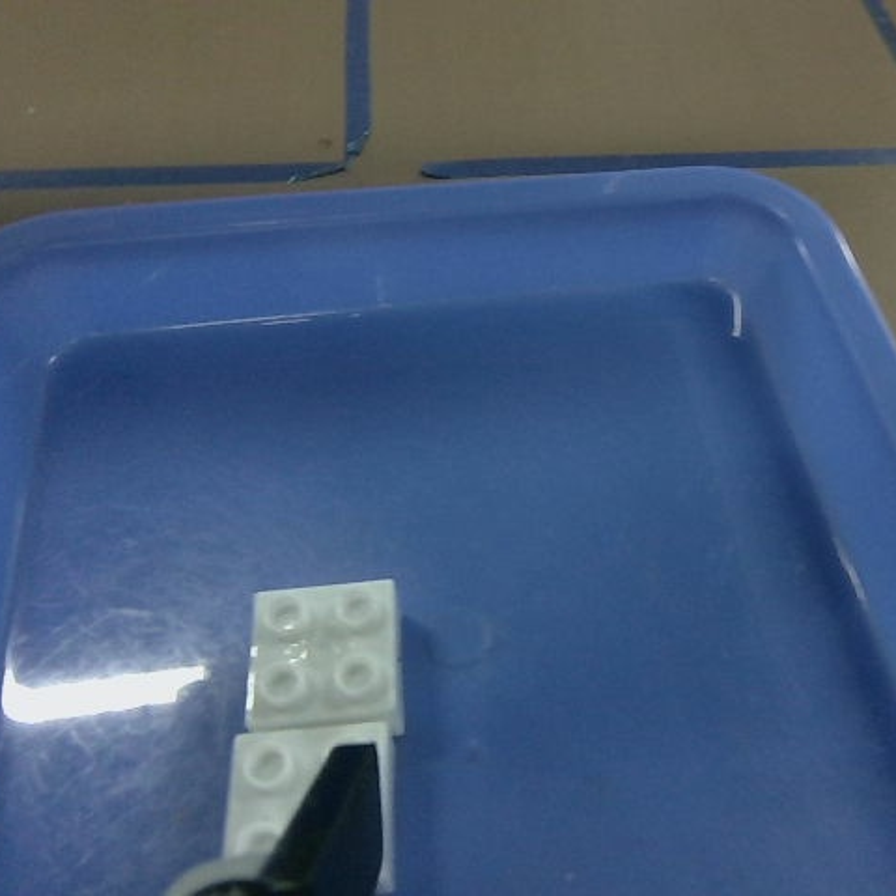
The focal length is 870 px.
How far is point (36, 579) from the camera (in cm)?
22.2
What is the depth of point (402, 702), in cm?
20.5
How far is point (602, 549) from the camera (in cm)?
23.9
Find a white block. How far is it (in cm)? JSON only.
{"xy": [323, 667], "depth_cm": 19.6}
